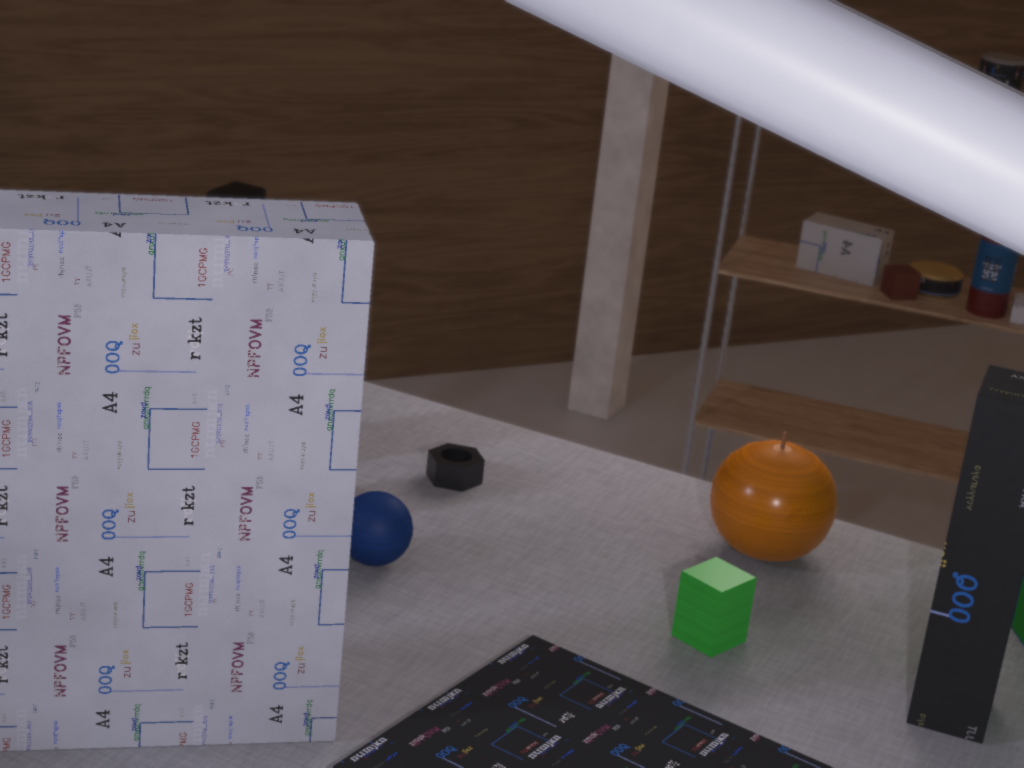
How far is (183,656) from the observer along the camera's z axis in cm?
85.2

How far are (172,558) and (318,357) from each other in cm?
11.6

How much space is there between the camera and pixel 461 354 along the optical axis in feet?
12.19

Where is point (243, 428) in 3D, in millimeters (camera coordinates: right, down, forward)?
(-118, 20, 813)

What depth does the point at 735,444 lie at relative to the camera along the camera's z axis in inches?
139.18

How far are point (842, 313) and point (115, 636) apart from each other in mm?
3435

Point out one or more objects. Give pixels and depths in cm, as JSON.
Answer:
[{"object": "block", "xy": [713, 606], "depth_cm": 98.9}, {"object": "box", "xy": [977, 569], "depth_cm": 91.5}]

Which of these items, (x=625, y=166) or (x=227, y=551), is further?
(x=625, y=166)

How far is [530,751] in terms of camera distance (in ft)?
2.89

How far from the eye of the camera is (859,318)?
13.670 ft

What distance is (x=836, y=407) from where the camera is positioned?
3060 millimetres

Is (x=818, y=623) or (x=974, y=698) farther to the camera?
(x=818, y=623)

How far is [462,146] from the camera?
11.582 feet

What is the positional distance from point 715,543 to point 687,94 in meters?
2.69

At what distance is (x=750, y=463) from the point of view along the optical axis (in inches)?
42.72

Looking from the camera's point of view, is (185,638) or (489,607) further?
(489,607)

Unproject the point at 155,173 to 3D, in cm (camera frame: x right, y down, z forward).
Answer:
(-63.2, -37.3, 327.0)

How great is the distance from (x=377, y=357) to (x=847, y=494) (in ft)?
3.11
